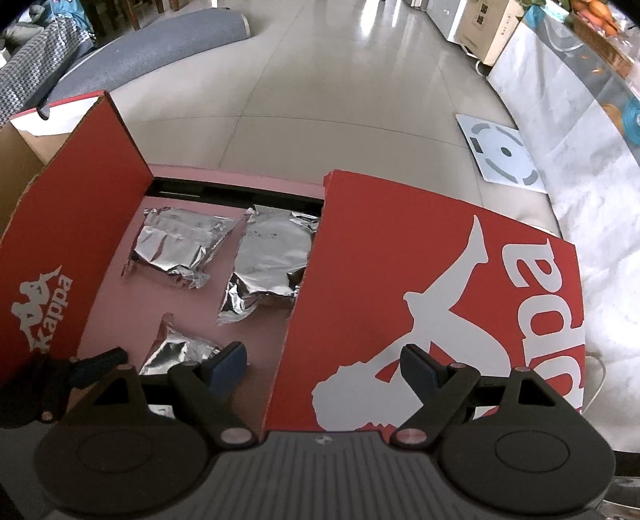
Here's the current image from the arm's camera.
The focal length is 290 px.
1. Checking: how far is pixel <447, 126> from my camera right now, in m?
0.704 metres
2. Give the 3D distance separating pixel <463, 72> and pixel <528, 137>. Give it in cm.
41.7 centimetres
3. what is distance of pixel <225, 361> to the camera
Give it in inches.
4.2 inches
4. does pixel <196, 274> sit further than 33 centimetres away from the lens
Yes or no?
no
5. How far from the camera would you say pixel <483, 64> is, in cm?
81.8 centimetres
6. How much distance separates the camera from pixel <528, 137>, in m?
0.677 metres
